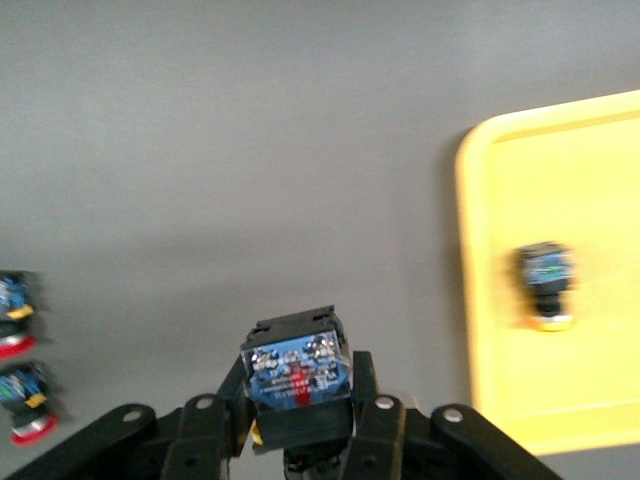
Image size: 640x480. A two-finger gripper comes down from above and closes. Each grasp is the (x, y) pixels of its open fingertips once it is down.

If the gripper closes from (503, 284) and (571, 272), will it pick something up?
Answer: Yes

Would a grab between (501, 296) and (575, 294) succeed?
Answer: Yes

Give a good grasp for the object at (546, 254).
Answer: [[497, 286], [576, 277]]

